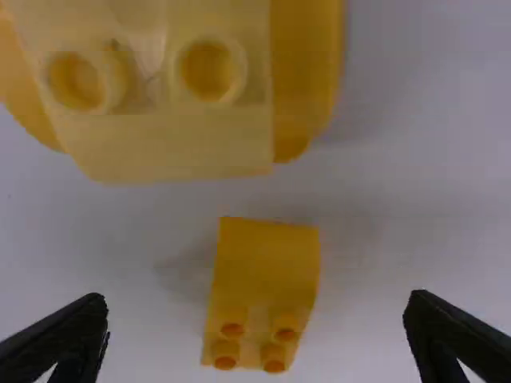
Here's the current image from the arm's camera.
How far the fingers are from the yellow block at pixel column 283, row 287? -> 0.4 in
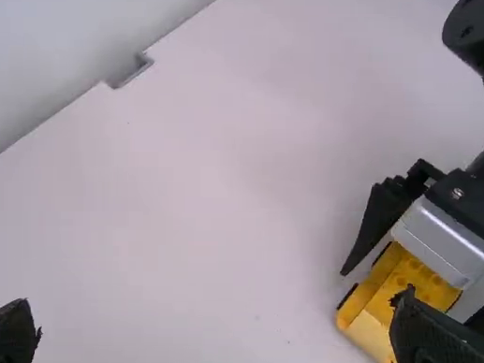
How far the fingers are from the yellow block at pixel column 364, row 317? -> 8.1 in
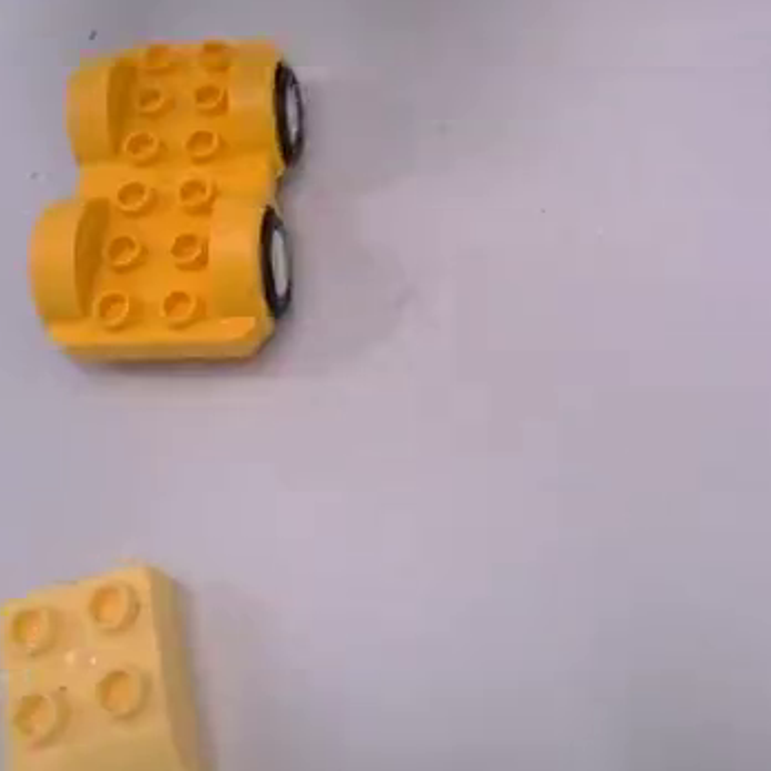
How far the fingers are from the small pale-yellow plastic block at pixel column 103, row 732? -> 3.9 in
